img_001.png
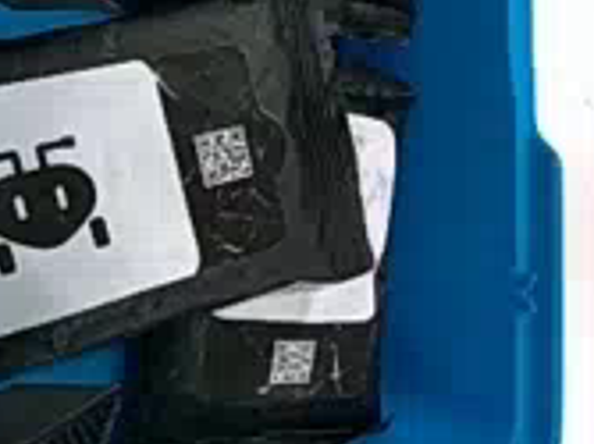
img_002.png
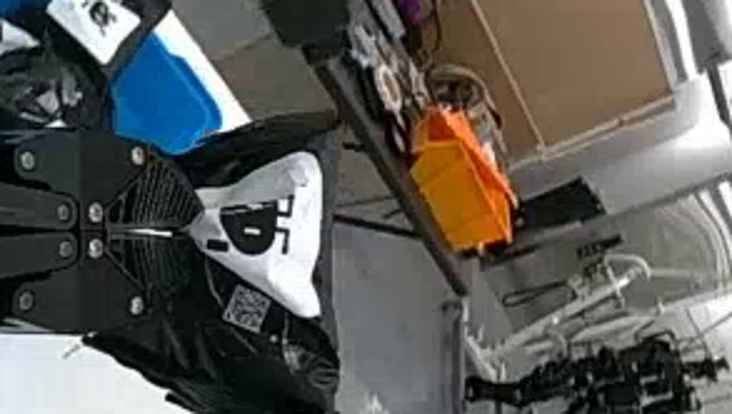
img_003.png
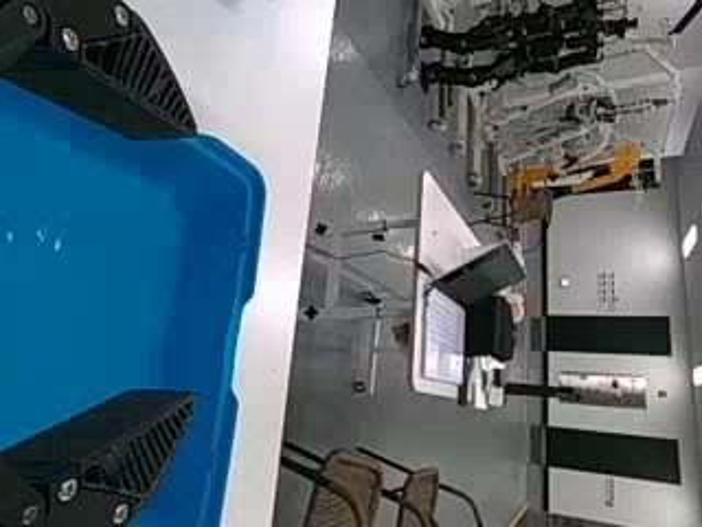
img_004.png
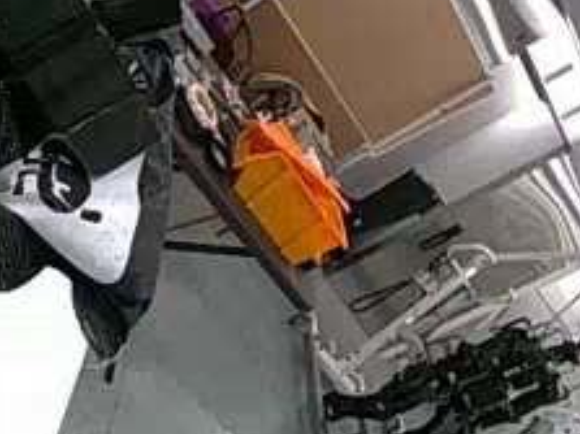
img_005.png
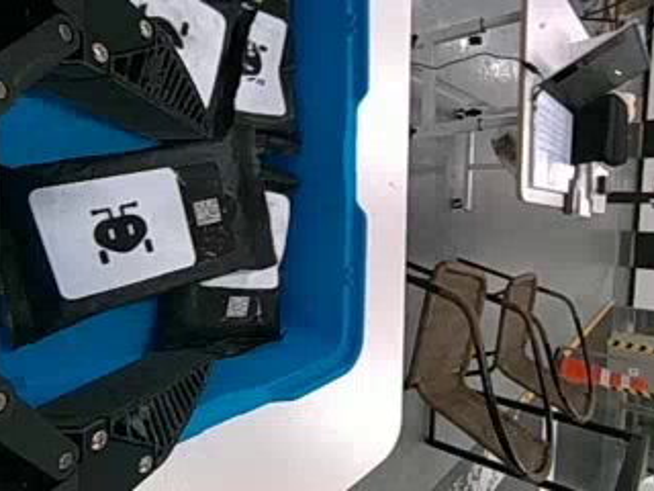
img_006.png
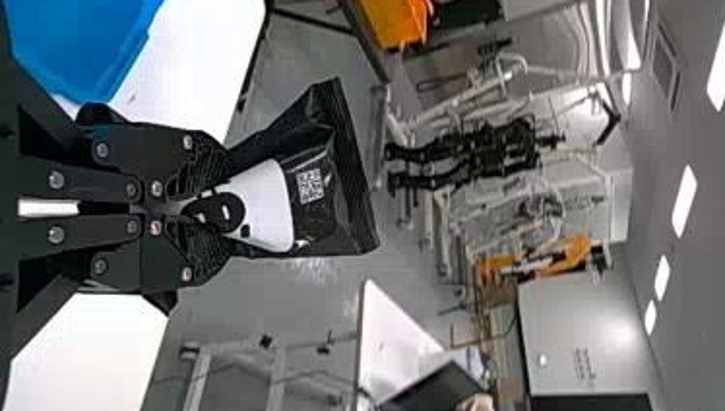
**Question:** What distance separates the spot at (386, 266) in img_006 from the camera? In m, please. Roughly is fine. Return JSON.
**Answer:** {"result_m": 3.15}

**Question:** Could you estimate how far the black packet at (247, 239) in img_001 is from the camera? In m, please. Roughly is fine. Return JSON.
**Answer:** {"result_m": 0.22}

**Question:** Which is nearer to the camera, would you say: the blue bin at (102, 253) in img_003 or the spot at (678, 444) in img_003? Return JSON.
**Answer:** {"result": "blue bin at (102, 253) in img_003"}

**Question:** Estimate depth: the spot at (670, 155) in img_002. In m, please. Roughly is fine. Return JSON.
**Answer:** {"result_m": 4.46}

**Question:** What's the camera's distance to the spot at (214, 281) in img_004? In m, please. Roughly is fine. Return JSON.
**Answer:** {"result_m": 2.82}

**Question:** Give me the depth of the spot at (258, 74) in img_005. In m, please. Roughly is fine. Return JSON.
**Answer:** {"result_m": 0.30}

